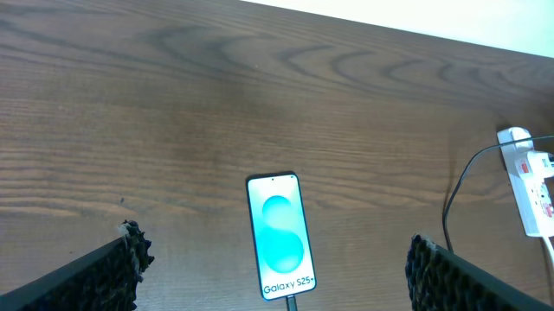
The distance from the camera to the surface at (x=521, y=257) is 48.8 cm.
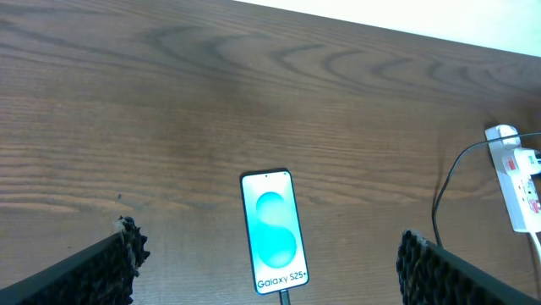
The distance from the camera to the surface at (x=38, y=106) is 34.3 cm.
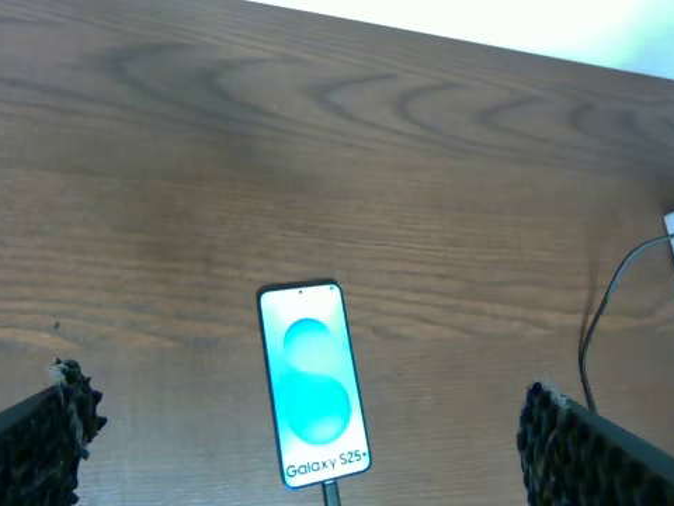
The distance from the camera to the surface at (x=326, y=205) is 43.2 cm.
